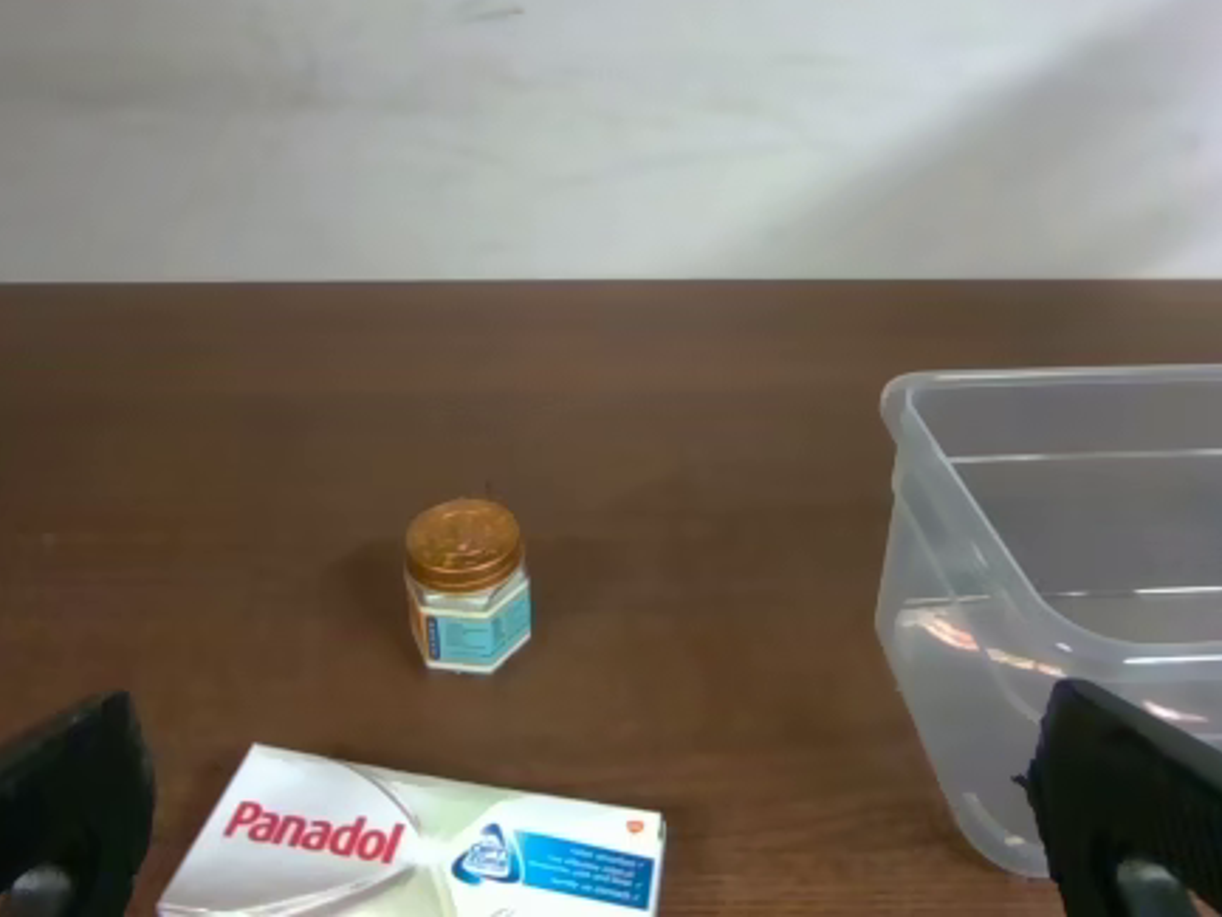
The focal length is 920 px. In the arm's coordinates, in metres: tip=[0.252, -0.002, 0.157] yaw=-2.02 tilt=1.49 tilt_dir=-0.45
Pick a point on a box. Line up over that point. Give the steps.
Box: pixel (444, 847)
Going straight down, the gripper lands: below the image
Gap right in the image ≈ -0.038 m
Gap up in the image ≈ 0.081 m
Image right, in the arm's axes = (cos(yaw), sin(yaw)) = (cos(-2.02), sin(-2.02)) = (-0.434, -0.901)
Image up, in the arm's axes = (-sin(yaw), cos(yaw)) = (0.901, -0.434)
Move = gap right × image right + gap up × image up = -0.038 × (-0.434, -0.901) + 0.081 × (0.901, -0.434) = (0.089, -0.001) m
New position = tip + move = (0.252, -0.002) + (0.089, -0.001) = (0.341, -0.003) m
Distance to move = √(0.089² + (-0.001)²) = 0.089 m
Lined up before moving (within 0.02 m)? 0.089 ≥ 0.02, so no
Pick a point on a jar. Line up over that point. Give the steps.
Jar: pixel (464, 588)
Going straight down, the gripper lands: below the image
Gap right in the image ≈ -0.042 m
Gap up in the image ≈ 0.166 m
Image right, in the arm's axes = (cos(yaw), sin(yaw)) = (cos(-2.02), sin(-2.02)) = (-0.434, -0.901)
Image up, in the arm's axes = (-sin(yaw), cos(yaw)) = (0.901, -0.434)
Move = gap right × image right + gap up × image up = -0.042 × (-0.434, -0.901) + 0.166 × (0.901, -0.434) = (0.168, -0.034) m
New position = tip + move = (0.252, -0.002) + (0.168, -0.034) = (0.420, -0.036) m
Distance to move = √(0.168² + (-0.034)²) = 0.171 m
Lined up before moving (within 0.02 m)? 0.171 ≥ 0.02, so no
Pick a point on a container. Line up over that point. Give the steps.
Container: pixel (1192, 610)
Going straight down, the gripper lands: below the image
Gap right in the image ≈ 0.233 m
Gap up in the image ≈ 0.201 m
Image right, in the arm's axes = (cos(yaw), sin(yaw)) = (cos(-2.02), sin(-2.02)) = (-0.434, -0.901)
Image up, in the arm's axes = (-sin(yaw), cos(yaw)) = (0.901, -0.434)
Move = gap right × image right + gap up × image up = 0.233 × (-0.434, -0.901) + 0.201 × (0.901, -0.434) = (0.080, -0.297) m
New position = tip + move = (0.252, -0.002) + (0.080, -0.297) = (0.332, -0.299) m
Distance to move = √(0.080² + (-0.297)²) = 0.308 m
Lined up before moving (within 0.02 m)? 0.308 ≥ 0.02, so no
